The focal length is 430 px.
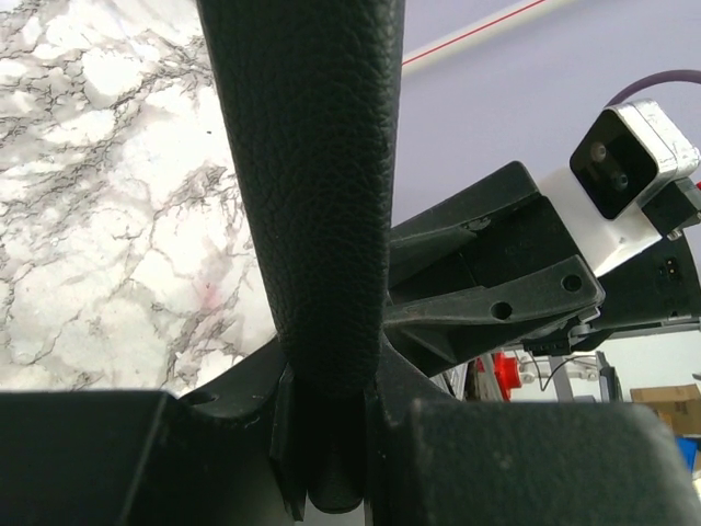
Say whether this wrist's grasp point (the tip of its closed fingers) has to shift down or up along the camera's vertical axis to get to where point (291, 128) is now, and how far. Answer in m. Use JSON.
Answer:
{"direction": "up", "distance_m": 0.037}

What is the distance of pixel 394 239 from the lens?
20.1cm

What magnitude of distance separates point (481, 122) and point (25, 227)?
639 mm

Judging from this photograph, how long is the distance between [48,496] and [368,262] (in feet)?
0.17

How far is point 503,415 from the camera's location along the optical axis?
0.108ft

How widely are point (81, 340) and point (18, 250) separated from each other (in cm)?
8.1

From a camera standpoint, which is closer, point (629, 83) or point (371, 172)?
point (371, 172)

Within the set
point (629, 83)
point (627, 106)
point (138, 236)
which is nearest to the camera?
point (627, 106)

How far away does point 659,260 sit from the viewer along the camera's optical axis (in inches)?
9.26

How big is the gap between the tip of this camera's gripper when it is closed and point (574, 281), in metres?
0.11

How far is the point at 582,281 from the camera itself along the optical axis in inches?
7.26

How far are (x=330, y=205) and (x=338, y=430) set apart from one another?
3.2cm

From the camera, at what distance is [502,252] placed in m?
0.21

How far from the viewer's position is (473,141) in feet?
2.39

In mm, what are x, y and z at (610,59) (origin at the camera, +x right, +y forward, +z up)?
(369, 608, 299)

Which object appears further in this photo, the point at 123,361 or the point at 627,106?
the point at 123,361

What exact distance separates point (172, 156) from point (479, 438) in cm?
48.8

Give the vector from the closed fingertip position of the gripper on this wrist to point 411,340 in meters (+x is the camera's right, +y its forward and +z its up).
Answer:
(0.034, 0.055, -0.015)

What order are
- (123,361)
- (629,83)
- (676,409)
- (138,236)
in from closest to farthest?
(123,361), (138,236), (629,83), (676,409)

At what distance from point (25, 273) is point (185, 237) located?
157 millimetres

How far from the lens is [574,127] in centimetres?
66.8

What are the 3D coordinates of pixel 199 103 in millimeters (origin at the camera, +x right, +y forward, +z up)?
(-183, 507, 196)

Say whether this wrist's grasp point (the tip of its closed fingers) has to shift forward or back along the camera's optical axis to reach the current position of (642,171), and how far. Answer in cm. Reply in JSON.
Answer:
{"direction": "forward", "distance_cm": 3.4}

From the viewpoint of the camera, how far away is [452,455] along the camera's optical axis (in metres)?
0.03

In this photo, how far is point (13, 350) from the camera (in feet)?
0.97

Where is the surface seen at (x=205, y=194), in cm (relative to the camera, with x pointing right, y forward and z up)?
(-16.8, 48.7, 8.4)
